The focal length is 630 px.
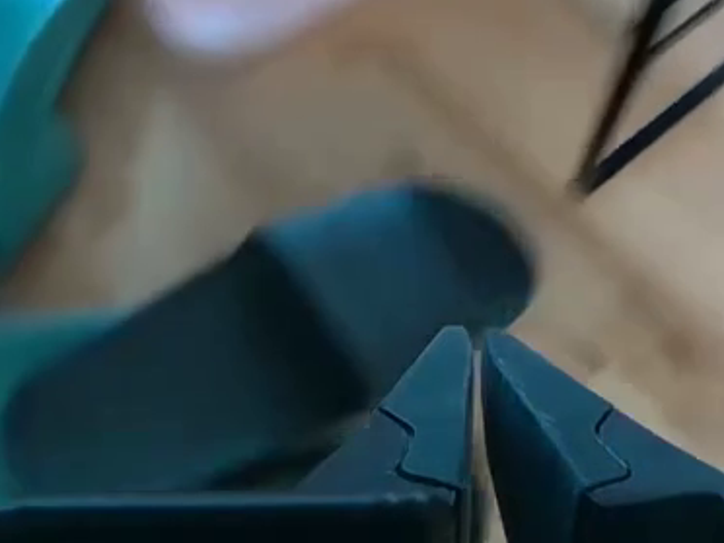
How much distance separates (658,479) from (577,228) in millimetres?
290

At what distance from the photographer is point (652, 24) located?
0.18 meters

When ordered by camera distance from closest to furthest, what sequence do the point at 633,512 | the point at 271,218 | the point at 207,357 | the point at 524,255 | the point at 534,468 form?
1. the point at 633,512
2. the point at 534,468
3. the point at 207,357
4. the point at 524,255
5. the point at 271,218

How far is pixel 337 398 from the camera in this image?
0.847 ft

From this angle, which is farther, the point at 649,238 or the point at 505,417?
the point at 649,238

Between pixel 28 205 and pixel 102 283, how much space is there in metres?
0.06

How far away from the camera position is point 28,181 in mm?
343

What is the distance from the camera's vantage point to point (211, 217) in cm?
36.5

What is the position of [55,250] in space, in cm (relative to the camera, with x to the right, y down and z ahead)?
(-17.2, -1.3, 37.5)

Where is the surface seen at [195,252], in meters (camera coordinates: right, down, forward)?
(-0.091, -0.011, 0.361)

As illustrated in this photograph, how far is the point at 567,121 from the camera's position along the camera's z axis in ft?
1.12

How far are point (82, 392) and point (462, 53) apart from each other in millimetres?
262

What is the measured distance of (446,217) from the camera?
292 mm

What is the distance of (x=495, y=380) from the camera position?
0.291 ft

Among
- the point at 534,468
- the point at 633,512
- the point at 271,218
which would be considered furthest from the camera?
the point at 271,218

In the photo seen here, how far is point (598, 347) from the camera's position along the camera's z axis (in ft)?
1.04

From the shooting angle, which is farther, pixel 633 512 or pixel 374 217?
pixel 374 217

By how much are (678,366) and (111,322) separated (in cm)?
27.3

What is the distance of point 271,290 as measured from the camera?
0.27 m

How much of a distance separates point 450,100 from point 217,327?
0.18 metres

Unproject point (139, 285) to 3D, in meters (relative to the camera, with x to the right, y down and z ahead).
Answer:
(-0.121, 0.007, 0.363)

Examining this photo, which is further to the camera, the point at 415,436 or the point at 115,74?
the point at 115,74

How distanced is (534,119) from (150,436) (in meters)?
0.25
